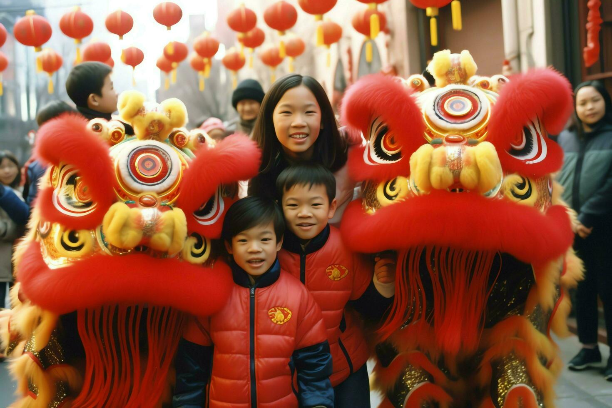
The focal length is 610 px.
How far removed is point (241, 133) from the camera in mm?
2105

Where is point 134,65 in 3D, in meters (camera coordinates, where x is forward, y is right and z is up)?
(6.90, -1.93, 1.56)

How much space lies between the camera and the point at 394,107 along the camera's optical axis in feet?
6.61

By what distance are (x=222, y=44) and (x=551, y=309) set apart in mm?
8307

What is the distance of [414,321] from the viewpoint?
2.11 metres

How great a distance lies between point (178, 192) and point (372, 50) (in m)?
7.38

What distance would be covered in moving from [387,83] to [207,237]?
78 centimetres

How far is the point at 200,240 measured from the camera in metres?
1.95

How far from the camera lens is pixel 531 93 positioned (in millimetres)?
1972

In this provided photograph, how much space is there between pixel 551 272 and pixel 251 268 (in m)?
1.00

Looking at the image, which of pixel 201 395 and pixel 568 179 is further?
pixel 568 179

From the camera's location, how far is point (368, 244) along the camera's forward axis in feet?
6.46

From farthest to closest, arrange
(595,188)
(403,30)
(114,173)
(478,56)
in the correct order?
(403,30) > (478,56) > (595,188) > (114,173)

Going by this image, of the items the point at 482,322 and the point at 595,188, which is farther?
the point at 595,188

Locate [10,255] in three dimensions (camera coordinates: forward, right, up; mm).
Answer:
(4449, -2147, -370)

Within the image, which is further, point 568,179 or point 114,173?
point 568,179

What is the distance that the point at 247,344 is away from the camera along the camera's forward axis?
1.88 metres

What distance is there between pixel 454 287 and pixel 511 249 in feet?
0.89

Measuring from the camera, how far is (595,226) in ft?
11.5

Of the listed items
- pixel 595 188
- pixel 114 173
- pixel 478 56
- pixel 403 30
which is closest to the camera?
pixel 114 173

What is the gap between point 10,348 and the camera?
219cm

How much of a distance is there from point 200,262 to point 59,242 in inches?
16.8

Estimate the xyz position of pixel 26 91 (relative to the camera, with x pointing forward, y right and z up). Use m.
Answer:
(10.73, -4.89, 1.97)
